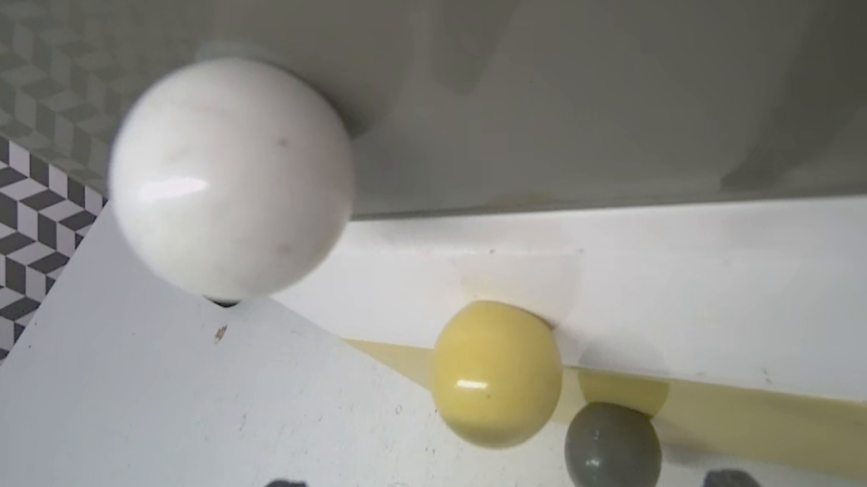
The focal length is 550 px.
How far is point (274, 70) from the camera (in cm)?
6.9
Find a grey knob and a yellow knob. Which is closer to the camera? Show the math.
Grey knob: at (607, 459), depth ≈ 14.8 cm
Yellow knob: at (497, 356), depth ≈ 11.4 cm
Comparison: 11.4 < 14.8
Closer to the camera: yellow knob
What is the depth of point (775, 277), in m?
0.082
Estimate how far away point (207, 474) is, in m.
0.295
